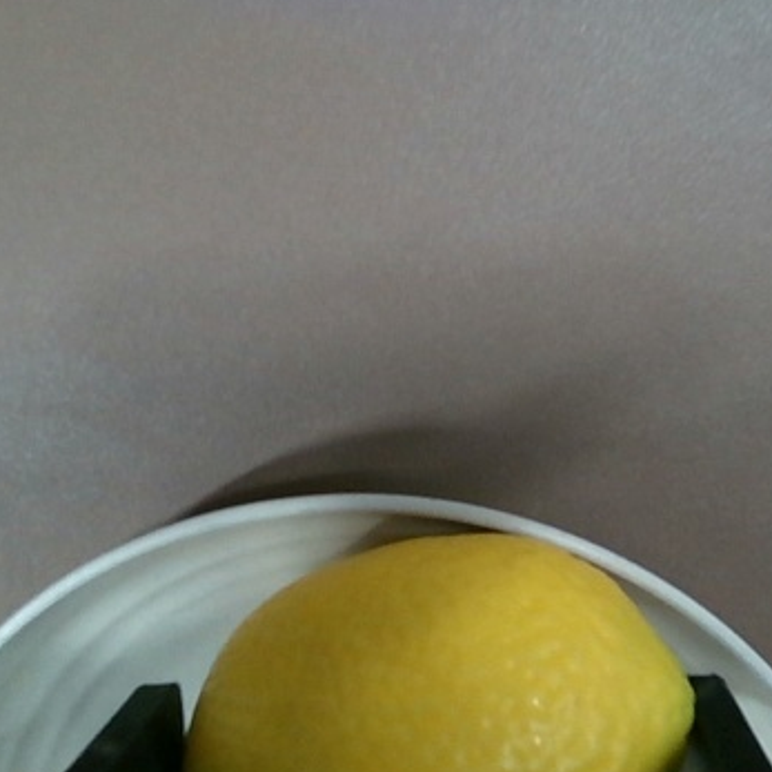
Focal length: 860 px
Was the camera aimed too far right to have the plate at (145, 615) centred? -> yes
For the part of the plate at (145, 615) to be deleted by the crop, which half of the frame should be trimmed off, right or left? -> left
